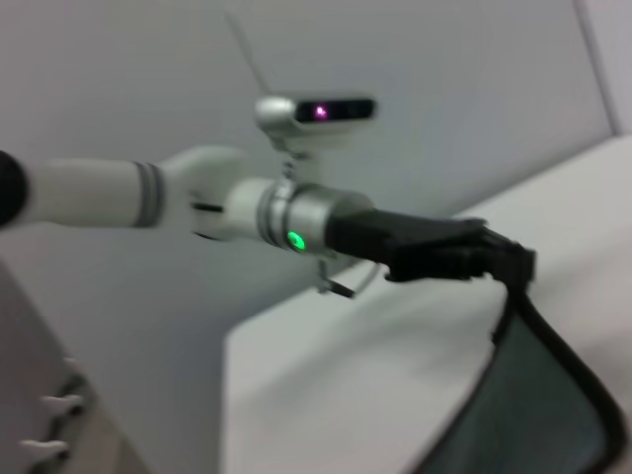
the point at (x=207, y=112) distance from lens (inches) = 29.2
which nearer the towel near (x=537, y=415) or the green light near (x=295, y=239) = towel
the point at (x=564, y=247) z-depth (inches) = 23.9
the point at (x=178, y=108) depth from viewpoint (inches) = 29.0
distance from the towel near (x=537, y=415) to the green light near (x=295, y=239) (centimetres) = 22.8
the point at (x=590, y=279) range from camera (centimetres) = 53.7
